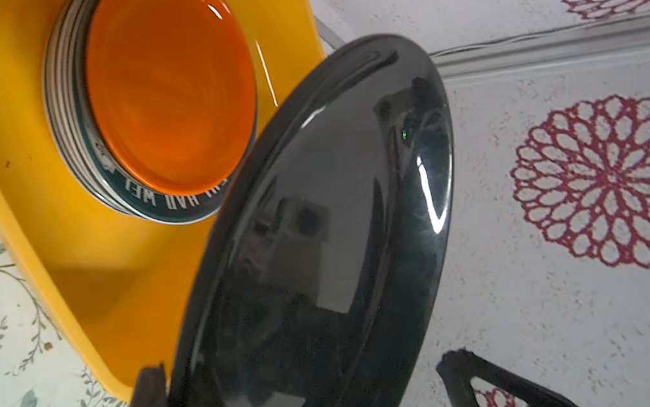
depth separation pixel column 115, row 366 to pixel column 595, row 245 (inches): 18.5
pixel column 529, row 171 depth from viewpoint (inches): 30.0
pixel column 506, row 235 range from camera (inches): 30.2
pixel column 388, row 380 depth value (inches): 7.0
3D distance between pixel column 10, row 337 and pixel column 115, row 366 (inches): 2.8
